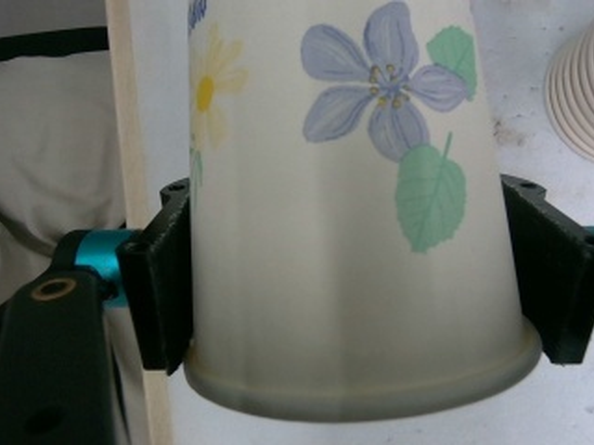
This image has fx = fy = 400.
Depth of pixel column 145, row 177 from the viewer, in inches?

Pixel column 145, row 177 sits about 7.8 in away.

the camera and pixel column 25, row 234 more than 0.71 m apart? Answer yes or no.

No

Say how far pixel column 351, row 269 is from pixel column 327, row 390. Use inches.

Around 0.7 in.

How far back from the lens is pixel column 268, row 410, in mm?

Its depth is about 61 mm.

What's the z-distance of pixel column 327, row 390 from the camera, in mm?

About 59 mm from the camera.

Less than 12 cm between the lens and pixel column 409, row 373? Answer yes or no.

Yes

